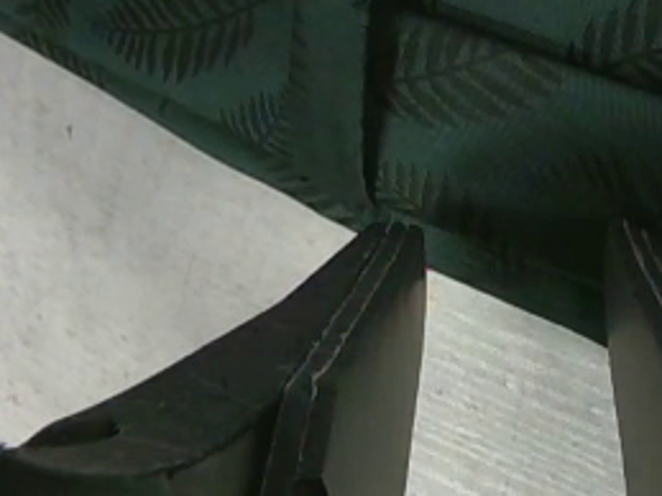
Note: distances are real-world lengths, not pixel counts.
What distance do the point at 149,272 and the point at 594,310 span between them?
0.104m

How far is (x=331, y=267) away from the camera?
0.124 meters

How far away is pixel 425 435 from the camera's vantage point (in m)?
0.190

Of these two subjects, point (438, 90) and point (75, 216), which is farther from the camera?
point (75, 216)

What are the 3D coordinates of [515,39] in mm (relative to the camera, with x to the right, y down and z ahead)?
(27, -30, 145)

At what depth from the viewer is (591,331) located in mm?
156

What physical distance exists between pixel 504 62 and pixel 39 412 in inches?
6.53

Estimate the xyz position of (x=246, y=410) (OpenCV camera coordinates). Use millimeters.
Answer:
(-6, 12, 83)

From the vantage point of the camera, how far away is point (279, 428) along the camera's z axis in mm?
79

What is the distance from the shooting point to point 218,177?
0.200 metres

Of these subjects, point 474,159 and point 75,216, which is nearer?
point 474,159

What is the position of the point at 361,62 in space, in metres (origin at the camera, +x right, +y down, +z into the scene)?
(0.005, -0.028, 0.153)

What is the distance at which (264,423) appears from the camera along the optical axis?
7.9 centimetres

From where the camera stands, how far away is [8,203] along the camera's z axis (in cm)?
24.3

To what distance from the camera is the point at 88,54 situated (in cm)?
19.7

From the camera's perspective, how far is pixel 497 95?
0.146m

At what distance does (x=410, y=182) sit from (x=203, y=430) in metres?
0.087

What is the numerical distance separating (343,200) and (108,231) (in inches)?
2.85

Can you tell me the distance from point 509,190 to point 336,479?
69 millimetres

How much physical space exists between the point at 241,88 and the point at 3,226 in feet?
0.313
